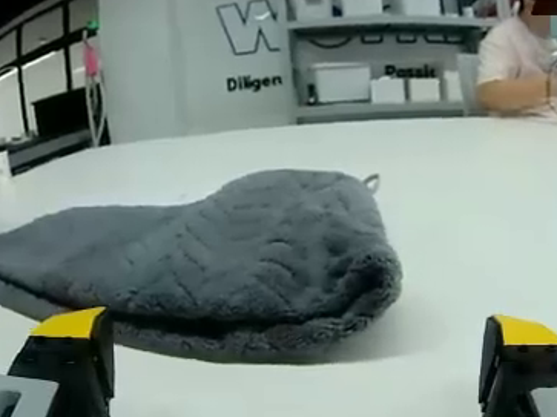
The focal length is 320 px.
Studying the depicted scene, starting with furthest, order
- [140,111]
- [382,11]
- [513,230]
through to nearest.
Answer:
[140,111] > [382,11] > [513,230]

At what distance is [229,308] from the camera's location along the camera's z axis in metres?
0.16

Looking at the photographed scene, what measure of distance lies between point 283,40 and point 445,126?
1369 millimetres

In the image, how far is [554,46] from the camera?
2.462 feet

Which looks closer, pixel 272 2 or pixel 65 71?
pixel 272 2

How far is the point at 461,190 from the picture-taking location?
0.33m

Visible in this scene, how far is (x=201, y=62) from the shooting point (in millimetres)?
2483

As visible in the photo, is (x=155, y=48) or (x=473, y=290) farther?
(x=155, y=48)

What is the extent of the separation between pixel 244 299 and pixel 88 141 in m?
3.05

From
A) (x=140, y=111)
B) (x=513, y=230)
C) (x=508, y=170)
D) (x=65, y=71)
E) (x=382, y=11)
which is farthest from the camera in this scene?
(x=65, y=71)

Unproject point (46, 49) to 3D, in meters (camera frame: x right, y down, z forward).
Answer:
(-3.103, -1.967, 3.089)

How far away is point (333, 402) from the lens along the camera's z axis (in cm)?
12.6

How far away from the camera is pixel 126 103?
8.398 ft

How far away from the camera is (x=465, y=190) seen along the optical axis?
1.081 ft

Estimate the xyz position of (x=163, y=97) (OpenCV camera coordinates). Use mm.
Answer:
(-1001, -935, 2559)

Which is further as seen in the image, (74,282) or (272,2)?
(272,2)

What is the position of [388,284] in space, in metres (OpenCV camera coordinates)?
(0.053, 0.038, 0.150)

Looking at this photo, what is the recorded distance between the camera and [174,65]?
2471 millimetres

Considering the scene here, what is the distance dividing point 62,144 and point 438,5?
9.985 ft

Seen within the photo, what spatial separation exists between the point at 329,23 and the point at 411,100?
80.5cm

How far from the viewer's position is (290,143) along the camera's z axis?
695mm

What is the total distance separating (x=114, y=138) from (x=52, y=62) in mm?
1932

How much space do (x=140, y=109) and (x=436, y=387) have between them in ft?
9.65
